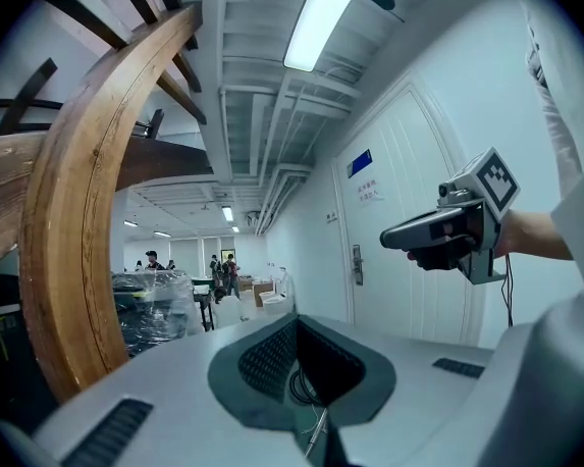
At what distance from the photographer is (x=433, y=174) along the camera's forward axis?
0.608 meters

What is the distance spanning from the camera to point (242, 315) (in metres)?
2.039

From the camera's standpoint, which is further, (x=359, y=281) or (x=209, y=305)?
(x=209, y=305)

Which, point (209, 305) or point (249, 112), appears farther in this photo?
point (209, 305)

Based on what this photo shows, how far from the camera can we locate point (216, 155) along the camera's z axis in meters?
1.665

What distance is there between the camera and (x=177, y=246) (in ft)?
14.745

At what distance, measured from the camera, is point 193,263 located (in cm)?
459.0

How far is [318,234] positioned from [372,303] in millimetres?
1108

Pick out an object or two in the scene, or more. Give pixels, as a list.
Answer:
- thin dark cable (508, 280)

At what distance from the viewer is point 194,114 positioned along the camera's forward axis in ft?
2.920

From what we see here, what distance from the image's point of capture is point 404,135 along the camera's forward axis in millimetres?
734

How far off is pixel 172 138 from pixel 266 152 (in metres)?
2.336

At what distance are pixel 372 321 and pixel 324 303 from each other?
88.2 centimetres

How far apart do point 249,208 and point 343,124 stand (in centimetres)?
320.2

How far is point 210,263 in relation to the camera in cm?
476.6

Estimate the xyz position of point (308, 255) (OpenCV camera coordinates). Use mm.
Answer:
(253, 340, 2354)

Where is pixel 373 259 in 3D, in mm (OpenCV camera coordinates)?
(615, 192, 1064)

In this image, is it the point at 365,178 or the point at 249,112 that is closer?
the point at 365,178
